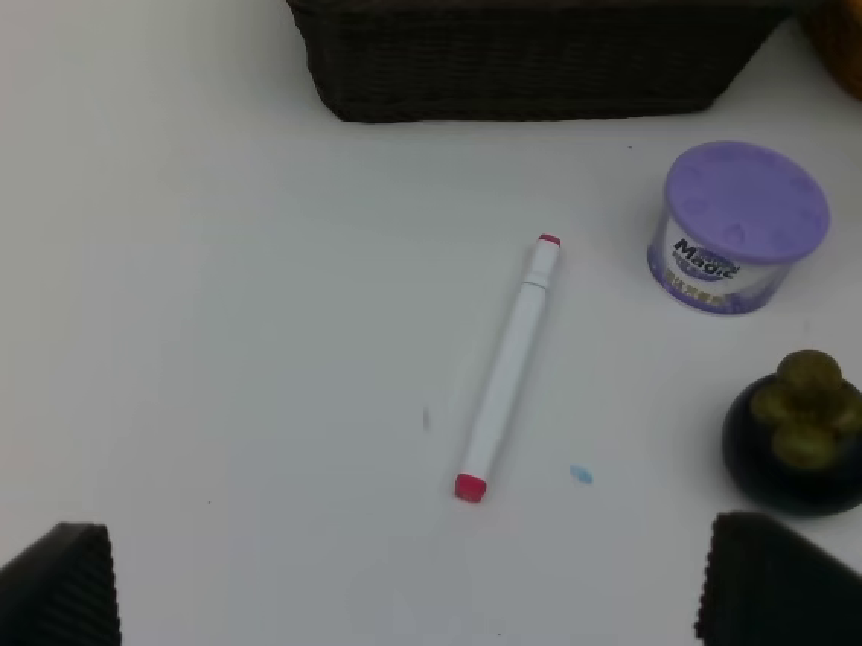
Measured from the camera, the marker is 54.6 cm away.
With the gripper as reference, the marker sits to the right.
